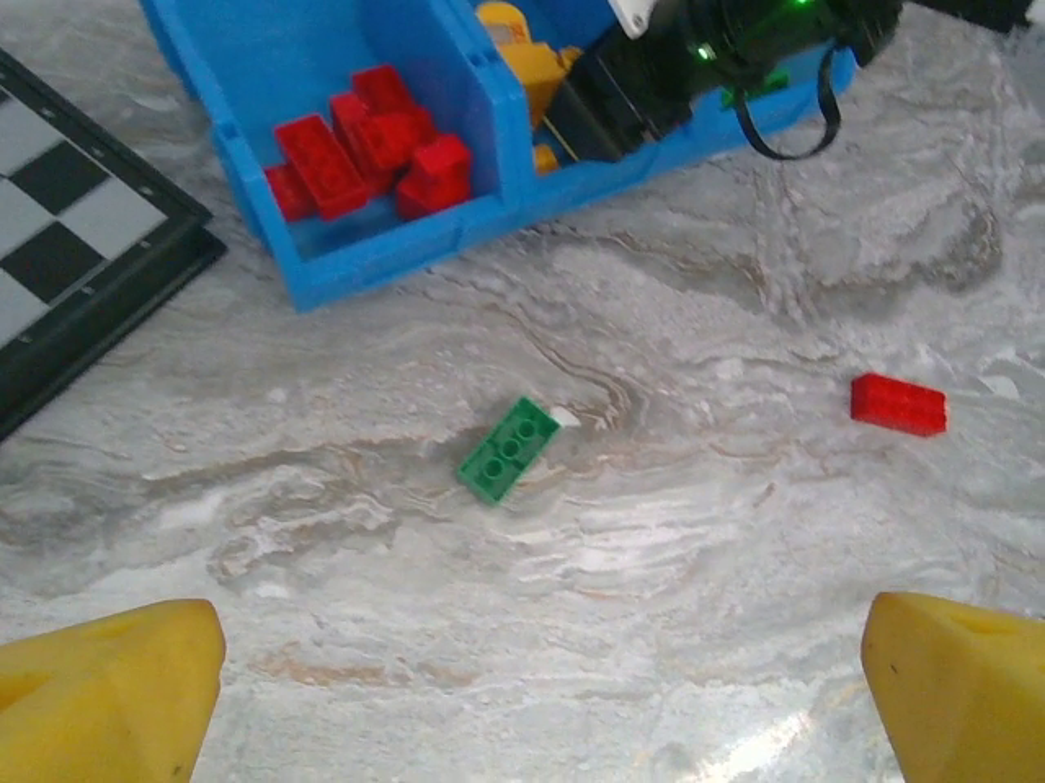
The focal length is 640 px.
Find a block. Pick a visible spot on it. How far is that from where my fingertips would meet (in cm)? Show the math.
Where the fingertips would meet: at (539, 633), depth ≈ 9.3 cm
Block: at (524, 433), depth ≈ 40.0 cm
Forward = object depth − fingertip depth = 40.0 − 9.3 = 30.7 cm
Right of the fingertips ≈ -0.5 cm
Down from the fingertips ≈ -1.0 cm
Distance = √(forward² + right² + down²) = √(30.7² + (-0.5)² + (-1.0)²) = 30.7 cm
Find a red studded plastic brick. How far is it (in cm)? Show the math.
Pixel: (890, 403)
Opposite edges: (851, 393), (946, 418)
Apparent size = √((946 − 851)² + (418 − 393)²) = 98 px
Physical size ≈ 6.9 cm
Distance = focal length × physical size ÷ apparent size = 640 × 6.9 ÷ 98 = 45.1 cm
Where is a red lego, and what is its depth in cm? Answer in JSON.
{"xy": [296, 203], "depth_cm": 41.4}
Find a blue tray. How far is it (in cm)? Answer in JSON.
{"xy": [266, 64], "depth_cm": 46.4}
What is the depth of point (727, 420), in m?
0.45
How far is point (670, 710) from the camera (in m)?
0.38
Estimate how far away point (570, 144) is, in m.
0.40
